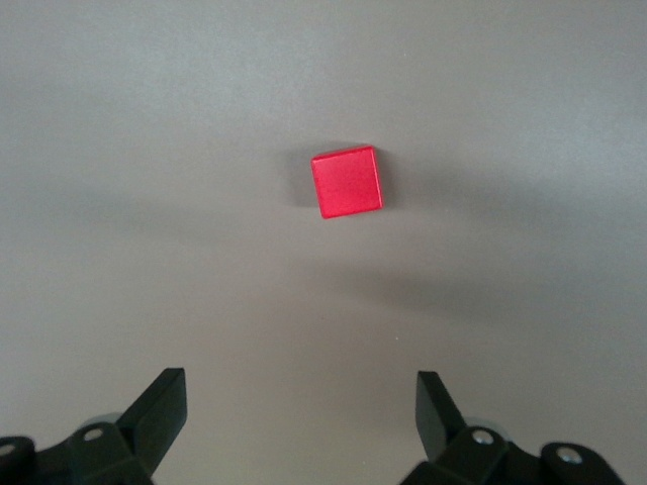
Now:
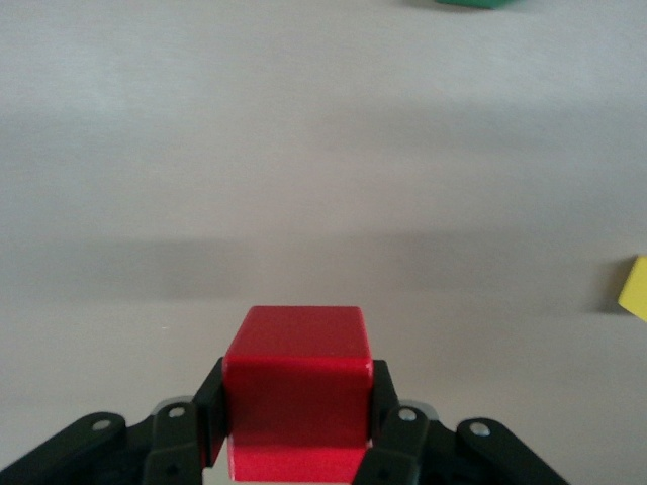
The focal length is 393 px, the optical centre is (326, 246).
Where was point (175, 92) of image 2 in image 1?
[495, 153]
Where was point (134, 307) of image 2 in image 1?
[382, 316]
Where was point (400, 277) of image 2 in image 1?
[614, 342]
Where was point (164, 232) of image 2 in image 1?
[435, 260]
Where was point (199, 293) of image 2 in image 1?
[441, 316]
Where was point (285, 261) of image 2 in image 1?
[524, 306]
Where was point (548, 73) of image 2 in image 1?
out of view
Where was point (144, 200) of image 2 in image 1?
[431, 231]
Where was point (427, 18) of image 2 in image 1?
out of view
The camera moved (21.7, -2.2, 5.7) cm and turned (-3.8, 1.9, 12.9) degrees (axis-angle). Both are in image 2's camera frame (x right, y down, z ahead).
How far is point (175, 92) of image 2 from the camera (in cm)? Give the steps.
In image 1: (495, 153)
Lens distortion: small
Corrected for the turn = (495, 153) rotated by (3.8, -1.9, -12.9) degrees = (455, 92)
Parallax in x = 455 - 175 = 280 px
Pixels from centre = 455 - 326 = 129 px
Depth = (focal length * move right - pixels from centre * move ahead) / parallax = (393 * 21.7 - 129 * 5.7) / 280 = (8528.1 - 735.3) / 280 = 7792.8 / 280 = 27.8 cm
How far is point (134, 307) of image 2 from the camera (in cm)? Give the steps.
In image 1: (382, 316)
Lens distortion: small
Corrected for the turn = (382, 316) rotated by (3.8, -1.9, -12.9) degrees = (380, 277)
Parallax in x = 380 - 134 = 246 px
Pixels from centre = 380 - 326 = 54 px
Depth = (focal length * move right - pixels from centre * move ahead) / parallax = (393 * 21.7 - 54 * 5.7) / 246 = (8528.1 - 307.8) / 246 = 8220.3 / 246 = 33.4 cm
